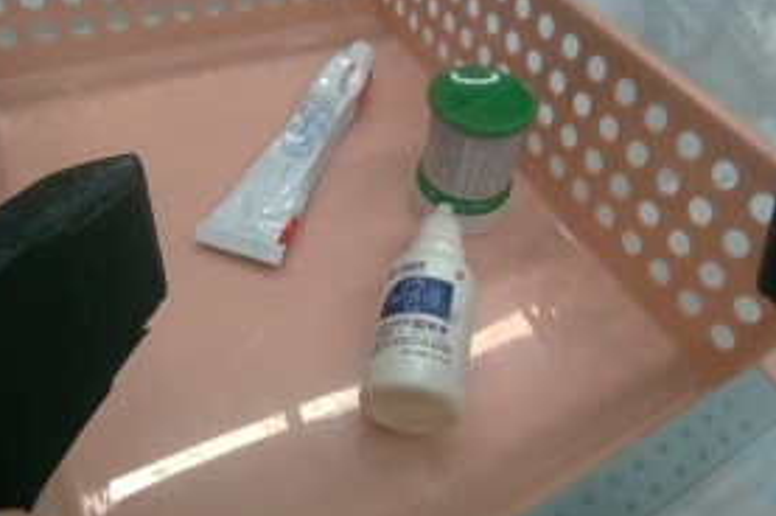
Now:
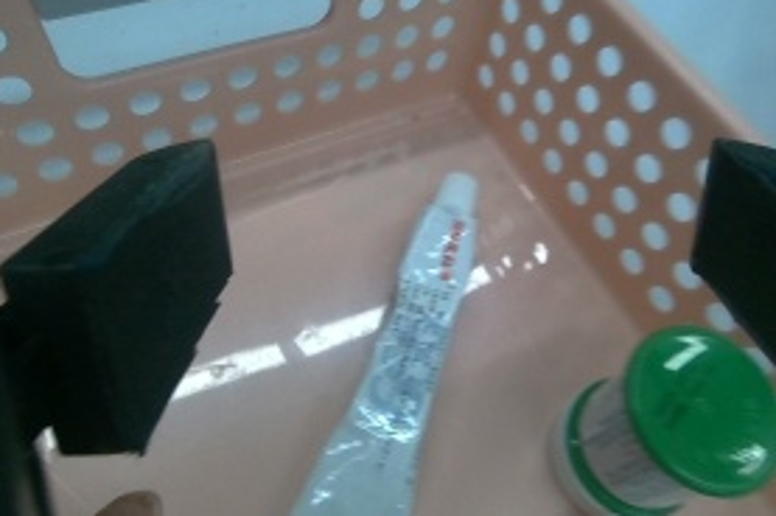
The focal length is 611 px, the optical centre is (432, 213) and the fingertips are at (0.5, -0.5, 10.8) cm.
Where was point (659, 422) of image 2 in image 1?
[450, 103]
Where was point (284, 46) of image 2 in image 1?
out of view
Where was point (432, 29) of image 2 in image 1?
out of view
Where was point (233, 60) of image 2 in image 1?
out of view
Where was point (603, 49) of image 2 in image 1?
out of view
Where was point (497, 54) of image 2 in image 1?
out of view
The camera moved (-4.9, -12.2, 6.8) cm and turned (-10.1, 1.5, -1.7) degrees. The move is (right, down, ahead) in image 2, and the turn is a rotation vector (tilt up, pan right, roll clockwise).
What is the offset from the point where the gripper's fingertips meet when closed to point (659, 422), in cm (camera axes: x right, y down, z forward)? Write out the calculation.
Same point in image 1: (450, 103)
Lens distortion: small
Corrected for the turn = (450, 103) rotated by (10.1, -1.5, 1.7) degrees = (440, -13)
Shift in y = -13 - 422 = -435 px
Pixels from centre = -13 - 213 = -226 px
Depth = (focal length * move down - pixels from centre * move ahead) / shift = (611 * (-12.2) - (-226) * 6.8) / (-435) = (-7454.2 - (-1536.8)) / (-435) = -5917.4 / (-435) = 13.6 cm
Right of the camera = (x - centre x) * depth / focal length = (659 - 432) * 13.6 / 611 = 5.1 cm
Down from the camera = (y - centre y) * depth / focal length = (422 - 213) * 13.6 / 611 = 4.7 cm
Offset = (right, down, depth) - fingertips = (5.1, 4.7, 13.6) - (0.5, -0.5, 10.8) = (4.6, 5.2, 2.8) cm
Between the fingers? no
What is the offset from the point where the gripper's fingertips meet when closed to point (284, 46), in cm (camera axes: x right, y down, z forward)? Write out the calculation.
Same point in image 1: out of view, so can't triangulate
Depth: about 19.1 cm
Right of the camera = (x - centre x) * depth / focal length = (284 - 432) * 19.1 / 611 = -4.6 cm
Down from the camera = (y - centre y) * depth / focal length = (46 - 213) * 19.1 / 611 = -5.2 cm
Offset = (right, down, depth) - fingertips = (-4.6, -5.2, 19.1) - (0.5, -0.5, 10.8) = (-5.1, -4.7, 8.3) cm
Between the fingers? no
